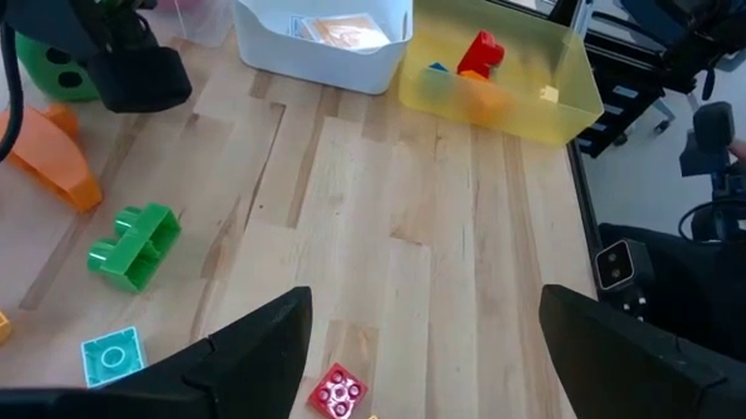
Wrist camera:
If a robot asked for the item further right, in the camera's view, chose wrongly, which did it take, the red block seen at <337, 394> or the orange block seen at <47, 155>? the orange block
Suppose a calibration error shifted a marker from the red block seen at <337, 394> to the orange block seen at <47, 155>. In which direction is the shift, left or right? left
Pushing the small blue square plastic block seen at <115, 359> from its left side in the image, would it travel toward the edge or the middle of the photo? the middle
